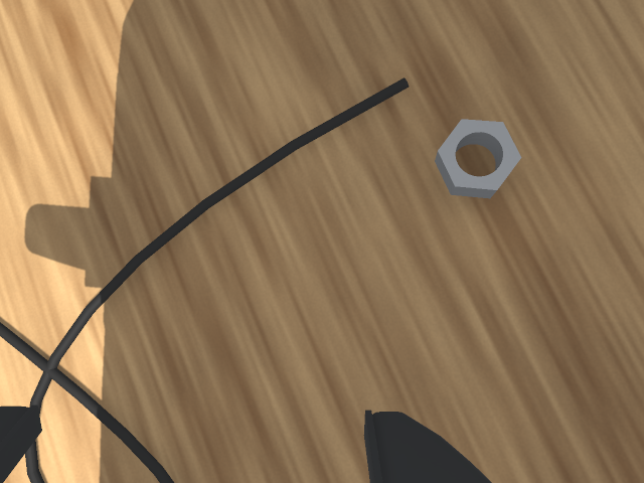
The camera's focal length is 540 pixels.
the nut at (484, 138) range from camera (mm)	152
pixel (66, 311) range from camera (mm)	166
pixel (538, 93) range from camera (mm)	158
pixel (109, 249) range from camera (mm)	167
pixel (234, 142) range from camera (mm)	167
pixel (549, 120) range from camera (mm)	157
